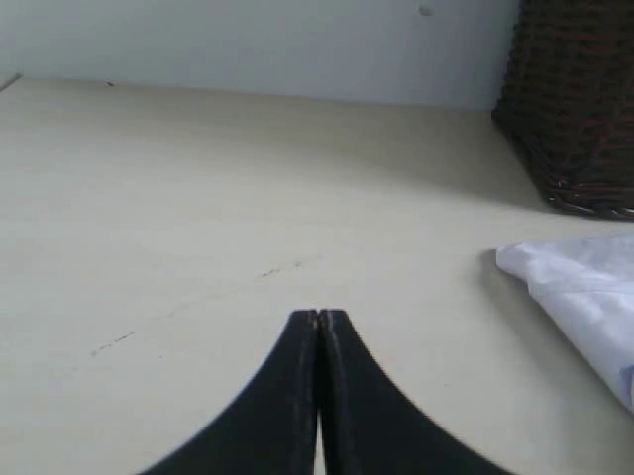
What's the depth to point (136, 42)?
0.614 metres
does point (304, 437) sit closer to the lens than point (612, 303) does
yes
Less than 0.66 metres between the lens and point (484, 307)?
yes
How far back from point (77, 210) is point (428, 110) along the optical axis?
0.247 metres
Need depth of point (102, 349) from the camera.
0.306 metres
Give the 3D distance separating point (612, 303) and point (428, 110).
0.387 metres
